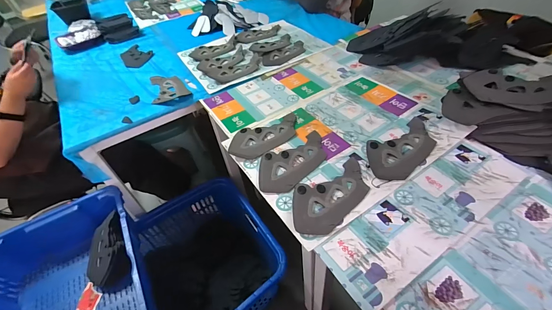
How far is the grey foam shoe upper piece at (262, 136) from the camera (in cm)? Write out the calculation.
Edge pixels: (227, 150), (295, 128)
Physical size ≈ 19.4 cm
Apparent size = √((295 − 227)² + (150 − 128)²) = 71 px
Focal length ≈ 270 px
Distance from the camera = focal length × physical size ÷ apparent size = 270 × 19.4 ÷ 71 = 73.8 cm
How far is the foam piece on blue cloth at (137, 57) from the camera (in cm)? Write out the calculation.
Edge pixels: (126, 67), (151, 50)
Physical size ≈ 13.0 cm
Apparent size = √((151 − 126)² + (67 − 50)²) = 30 px
Distance from the camera = focal length × physical size ÷ apparent size = 270 × 13.0 ÷ 30 = 117.0 cm
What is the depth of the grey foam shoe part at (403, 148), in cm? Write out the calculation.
Edge pixels: (372, 172), (435, 141)
Physical size ≈ 17.1 cm
Apparent size = √((435 − 372)² + (172 − 141)²) = 70 px
Distance from the camera = focal length × physical size ÷ apparent size = 270 × 17.1 ÷ 70 = 66.0 cm
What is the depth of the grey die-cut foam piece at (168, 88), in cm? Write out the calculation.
Edge pixels: (150, 78), (191, 93)
Physical size ≈ 15.7 cm
Apparent size = √((191 − 150)² + (93 − 78)²) = 44 px
Distance from the camera = focal length × physical size ÷ apparent size = 270 × 15.7 ÷ 44 = 96.3 cm
